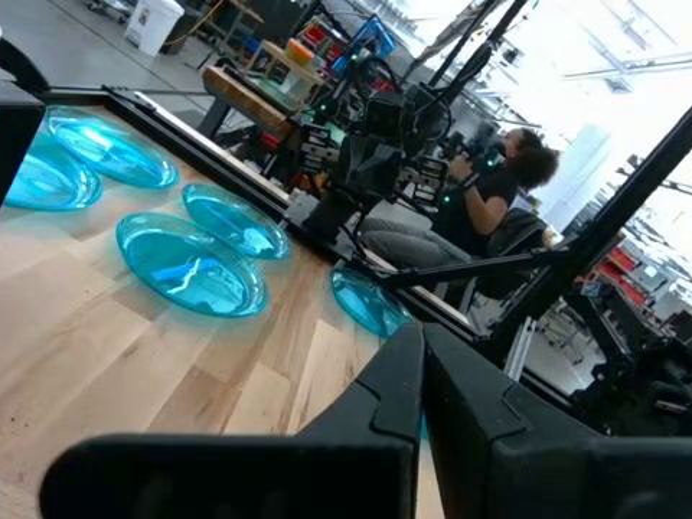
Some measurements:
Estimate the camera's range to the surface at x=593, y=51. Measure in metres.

4.65

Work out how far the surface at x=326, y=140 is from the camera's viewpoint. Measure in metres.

0.60

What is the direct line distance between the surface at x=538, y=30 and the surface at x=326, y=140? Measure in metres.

5.13

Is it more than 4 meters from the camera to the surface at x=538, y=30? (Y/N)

Y

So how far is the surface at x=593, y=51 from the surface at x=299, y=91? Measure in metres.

3.96

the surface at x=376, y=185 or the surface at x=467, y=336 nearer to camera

surface at x=376, y=185

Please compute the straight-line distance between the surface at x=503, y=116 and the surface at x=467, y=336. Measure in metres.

4.78

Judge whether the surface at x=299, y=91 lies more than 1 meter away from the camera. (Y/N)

Y

